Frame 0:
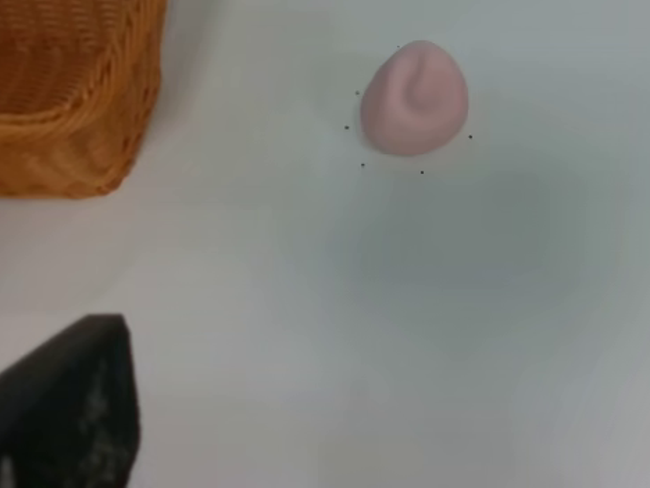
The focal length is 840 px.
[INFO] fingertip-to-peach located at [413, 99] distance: 365 millimetres
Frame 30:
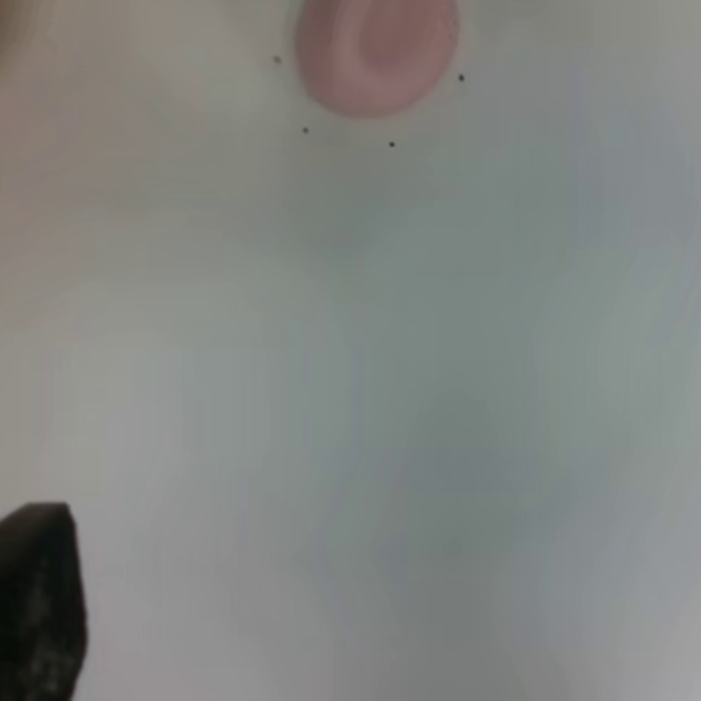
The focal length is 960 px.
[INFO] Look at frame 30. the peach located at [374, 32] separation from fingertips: 281 millimetres
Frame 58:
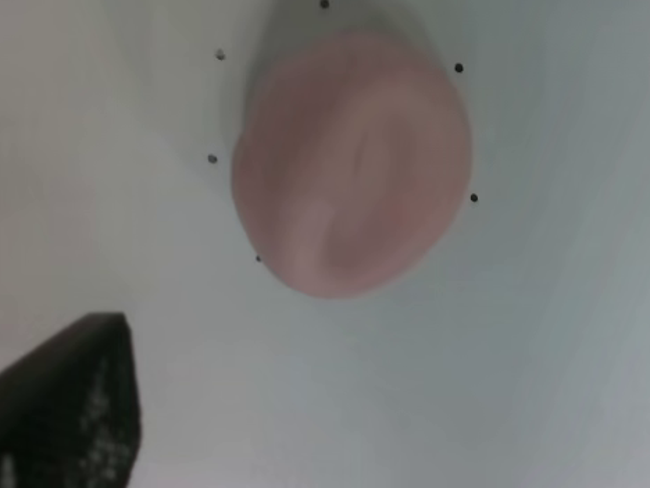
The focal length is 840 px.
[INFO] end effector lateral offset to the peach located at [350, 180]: left: 18 millimetres
